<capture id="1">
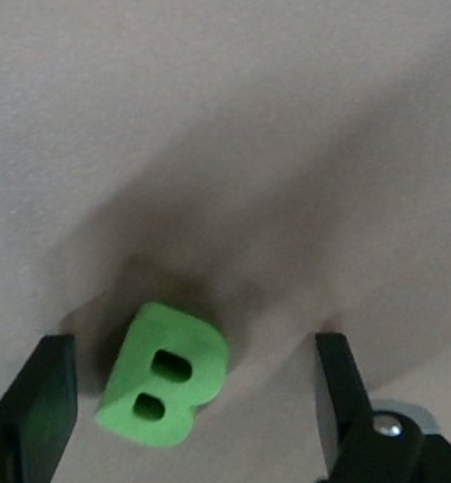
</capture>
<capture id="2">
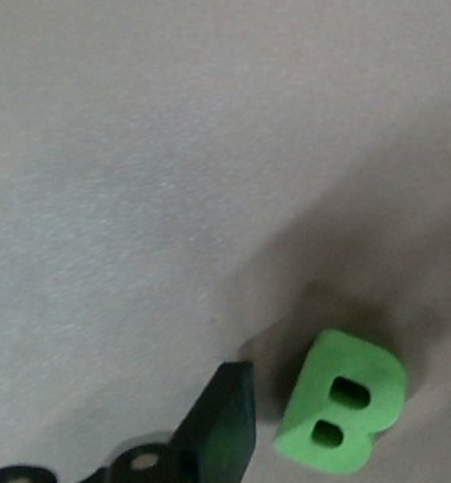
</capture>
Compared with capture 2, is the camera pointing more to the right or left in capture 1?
right
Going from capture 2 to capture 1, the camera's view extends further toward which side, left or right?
right
